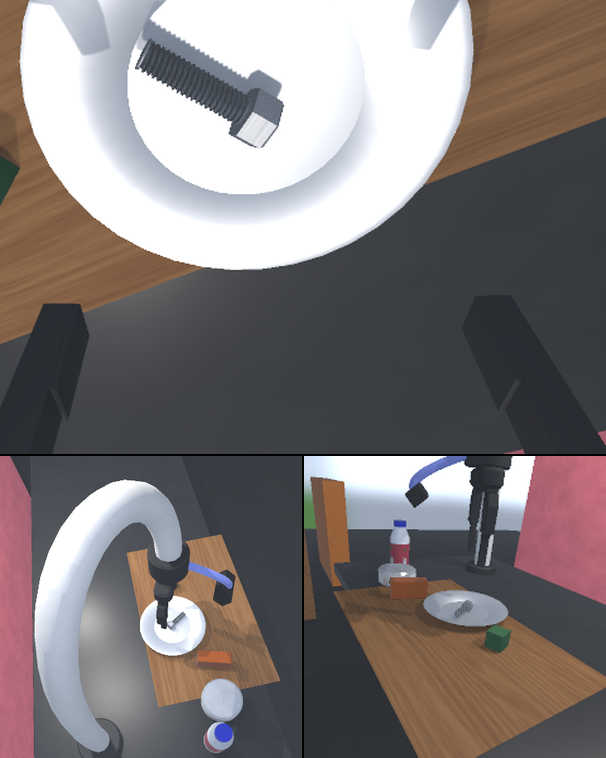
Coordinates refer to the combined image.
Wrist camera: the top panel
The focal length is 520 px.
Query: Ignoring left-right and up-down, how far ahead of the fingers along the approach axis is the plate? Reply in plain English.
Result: About 10.3 cm.
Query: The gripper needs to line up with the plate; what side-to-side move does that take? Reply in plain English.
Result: I'd say 0.4 cm left.
